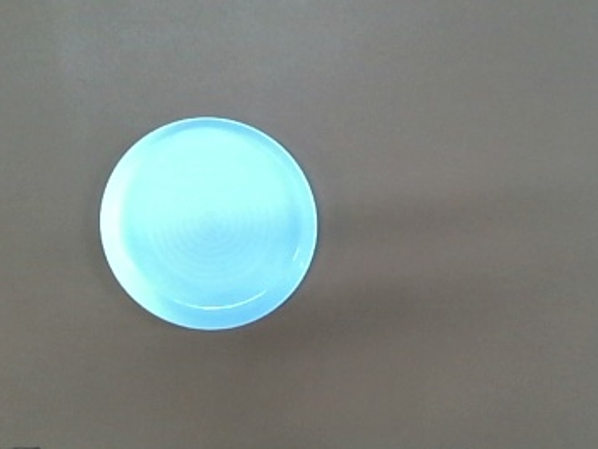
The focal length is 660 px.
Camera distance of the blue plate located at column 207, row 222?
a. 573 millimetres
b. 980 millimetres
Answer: a
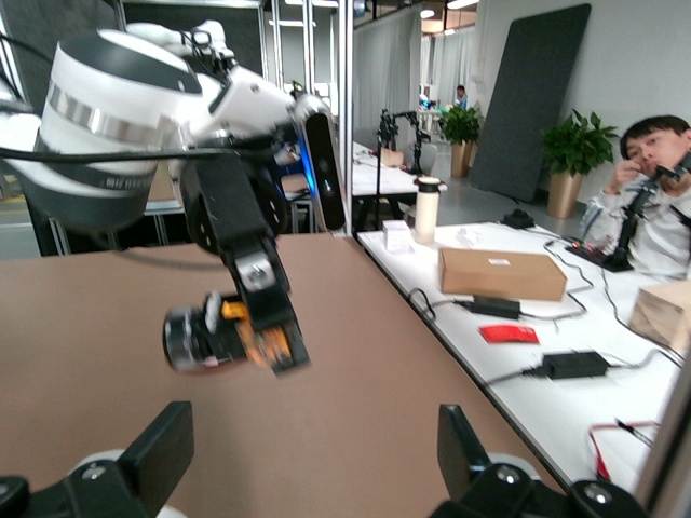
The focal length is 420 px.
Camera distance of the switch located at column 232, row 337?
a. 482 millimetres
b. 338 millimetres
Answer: b
